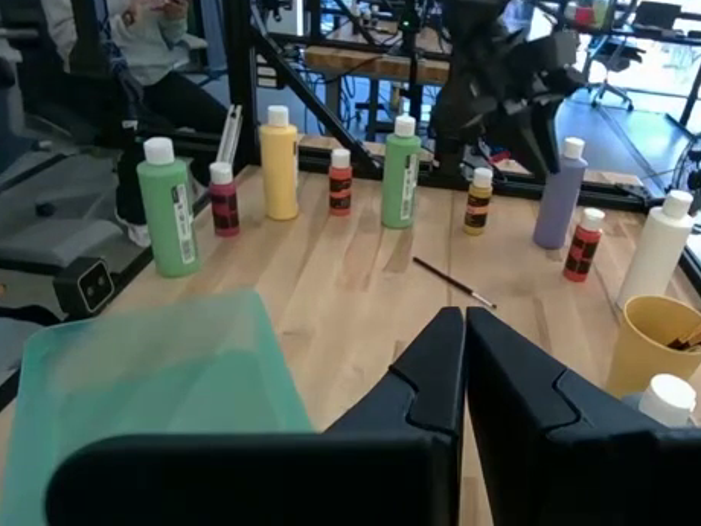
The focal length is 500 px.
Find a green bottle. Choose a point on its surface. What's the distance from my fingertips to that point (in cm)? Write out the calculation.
Where the fingertips would meet: pixel (473, 334), depth ≈ 10.9 cm
Green bottle: pixel (163, 174), depth ≈ 53.3 cm
Forward = object depth - fingertip depth = 53.3 - 10.9 = 42.4 cm
Right of the fingertips ≈ -29.3 cm
Down from the fingertips ≈ -10.0 cm
Distance = √(forward² + right² + down²) = √(42.4² + (-29.3)² + (-10.0)²) = 52.5 cm
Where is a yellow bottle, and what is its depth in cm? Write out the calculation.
Location: (279, 134)
Edges: (277, 105), (281, 220)
Span in pixels = √((281 - 277)² + (220 - 105)²) = 115 px
Physical span ≈ 16.2 cm
Depth = focal length × physical span / span in pixels = 500 × 16.2 / 115 = 70.4 cm
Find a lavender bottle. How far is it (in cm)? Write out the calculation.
Location: (560, 198)
Edges: (544, 248), (576, 140)
Span in pixels = √((576 - 544)² + (248 - 140)²) = 113 px
Physical span ≈ 16.3 cm
Depth = focal length × physical span / span in pixels = 500 × 16.3 / 113 = 72.1 cm
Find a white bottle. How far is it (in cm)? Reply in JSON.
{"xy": [668, 226], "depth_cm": 55.6}
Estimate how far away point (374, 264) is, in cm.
66.1
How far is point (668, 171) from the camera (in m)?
3.239
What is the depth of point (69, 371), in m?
0.434
